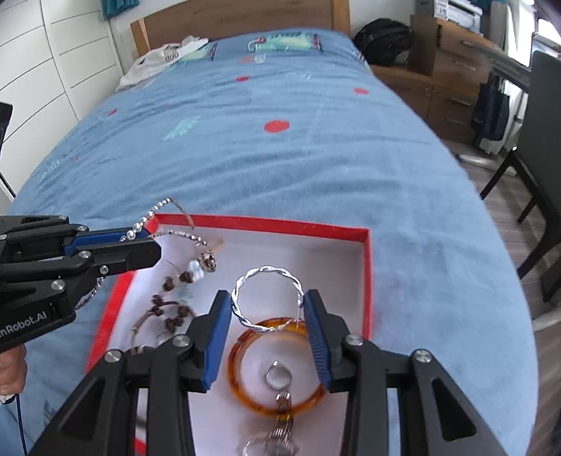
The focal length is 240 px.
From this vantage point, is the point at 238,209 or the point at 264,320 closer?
the point at 264,320

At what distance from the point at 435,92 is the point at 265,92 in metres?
1.250

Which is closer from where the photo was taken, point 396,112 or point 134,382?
point 134,382

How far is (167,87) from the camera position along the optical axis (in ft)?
2.343

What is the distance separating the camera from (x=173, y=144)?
0.376 metres

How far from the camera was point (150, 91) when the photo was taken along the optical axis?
0.735m

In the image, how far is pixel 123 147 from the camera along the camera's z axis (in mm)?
405

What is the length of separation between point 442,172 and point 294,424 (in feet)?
1.173

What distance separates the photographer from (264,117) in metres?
0.406

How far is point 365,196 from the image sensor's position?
24.5cm

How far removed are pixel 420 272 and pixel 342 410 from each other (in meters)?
0.132

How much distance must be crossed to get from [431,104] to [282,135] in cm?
137.8

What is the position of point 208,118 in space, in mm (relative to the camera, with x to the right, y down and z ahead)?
(-147, -229, 435)

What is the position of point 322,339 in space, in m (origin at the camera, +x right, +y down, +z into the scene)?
(0.016, 0.042, 0.081)

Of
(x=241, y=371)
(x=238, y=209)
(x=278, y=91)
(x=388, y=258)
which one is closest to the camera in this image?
(x=241, y=371)

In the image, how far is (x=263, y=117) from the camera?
0.406 meters

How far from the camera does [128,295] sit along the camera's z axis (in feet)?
0.586

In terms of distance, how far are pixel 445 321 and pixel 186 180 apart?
337mm

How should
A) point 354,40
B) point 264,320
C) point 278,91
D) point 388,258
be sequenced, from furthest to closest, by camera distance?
point 354,40
point 278,91
point 388,258
point 264,320

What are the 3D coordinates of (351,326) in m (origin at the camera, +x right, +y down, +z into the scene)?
(0.054, 0.074, 0.162)

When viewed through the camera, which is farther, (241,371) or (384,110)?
(384,110)

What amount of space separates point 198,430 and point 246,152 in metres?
0.332

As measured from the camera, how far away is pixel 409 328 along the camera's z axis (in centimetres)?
15.2
